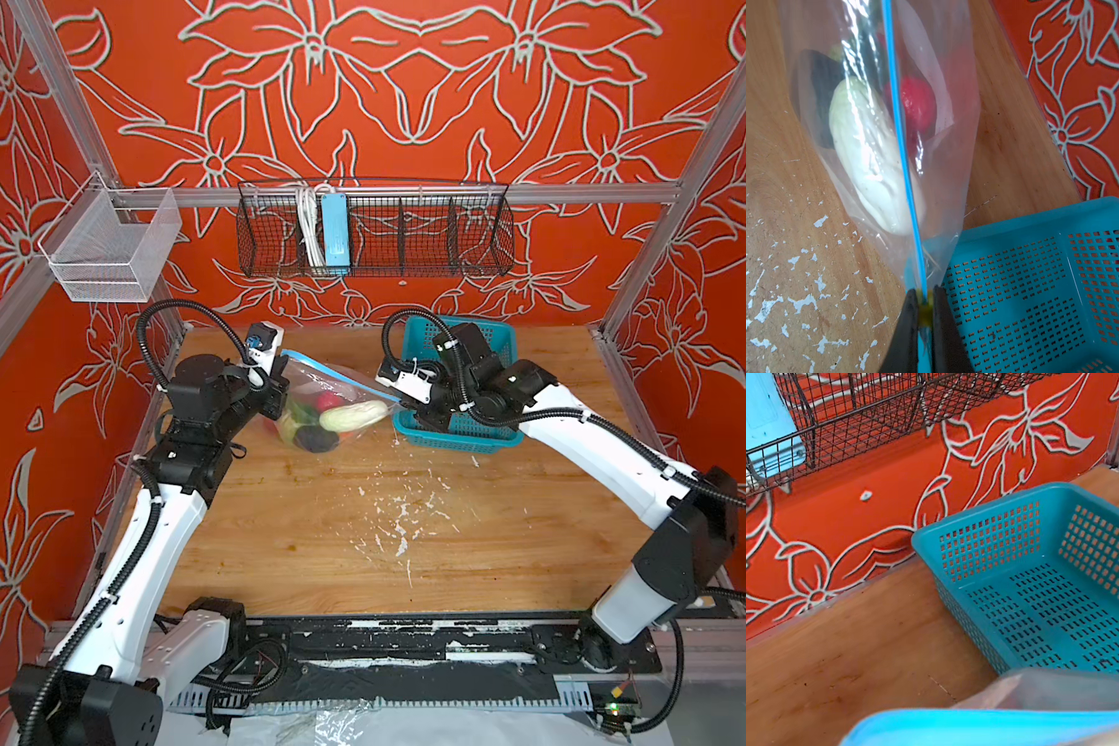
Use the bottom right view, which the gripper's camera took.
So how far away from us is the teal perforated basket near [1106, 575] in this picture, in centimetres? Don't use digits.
sixty centimetres
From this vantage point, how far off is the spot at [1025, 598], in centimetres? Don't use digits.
sixty-one centimetres
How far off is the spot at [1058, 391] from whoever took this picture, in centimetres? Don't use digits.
seventy-five centimetres
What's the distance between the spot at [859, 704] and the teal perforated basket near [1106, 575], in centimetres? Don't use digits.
thirty-eight centimetres
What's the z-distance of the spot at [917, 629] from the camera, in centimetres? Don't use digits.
fifty-six centimetres
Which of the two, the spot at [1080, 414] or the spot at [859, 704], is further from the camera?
the spot at [1080, 414]
